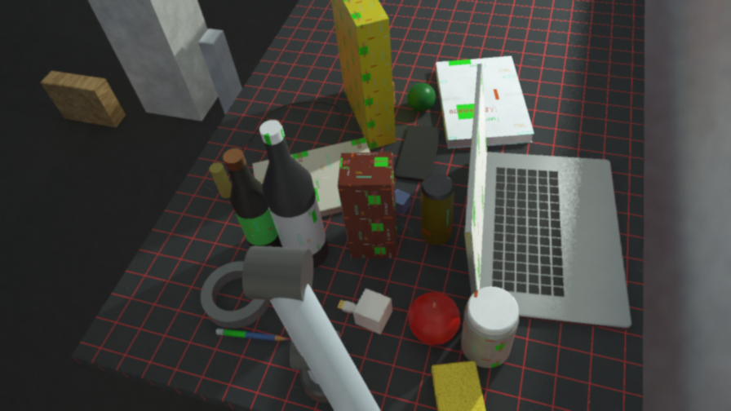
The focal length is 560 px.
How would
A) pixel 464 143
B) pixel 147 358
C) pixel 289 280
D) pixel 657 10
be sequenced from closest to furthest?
pixel 289 280, pixel 147 358, pixel 464 143, pixel 657 10

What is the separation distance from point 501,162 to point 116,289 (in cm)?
73.2

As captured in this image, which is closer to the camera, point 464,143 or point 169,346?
point 169,346

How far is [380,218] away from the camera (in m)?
0.875

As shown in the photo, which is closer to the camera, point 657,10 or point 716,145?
point 716,145

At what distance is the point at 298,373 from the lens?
85.1cm

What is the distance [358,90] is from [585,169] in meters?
0.446

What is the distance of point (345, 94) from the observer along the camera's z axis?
1.240 m

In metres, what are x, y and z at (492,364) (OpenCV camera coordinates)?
(0.185, 0.233, 0.818)

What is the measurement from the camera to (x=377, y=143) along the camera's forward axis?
112.1cm

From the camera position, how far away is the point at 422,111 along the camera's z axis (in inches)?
45.90

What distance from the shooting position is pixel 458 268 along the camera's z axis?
941 millimetres

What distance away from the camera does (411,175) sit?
3.498 ft

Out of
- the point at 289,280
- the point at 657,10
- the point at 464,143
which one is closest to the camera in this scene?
the point at 289,280

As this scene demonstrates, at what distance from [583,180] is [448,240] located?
0.279 metres

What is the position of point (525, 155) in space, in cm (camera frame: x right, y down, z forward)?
(30.6, -9.6, 106.9)

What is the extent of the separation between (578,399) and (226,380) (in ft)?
1.695

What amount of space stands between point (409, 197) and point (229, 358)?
0.409 metres

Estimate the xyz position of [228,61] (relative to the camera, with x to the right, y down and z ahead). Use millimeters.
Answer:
(-532, -560, 2181)

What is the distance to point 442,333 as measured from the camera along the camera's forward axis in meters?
0.815

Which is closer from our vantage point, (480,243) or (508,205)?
(480,243)

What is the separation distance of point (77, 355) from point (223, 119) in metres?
0.557

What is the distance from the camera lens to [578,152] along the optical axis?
1078 millimetres
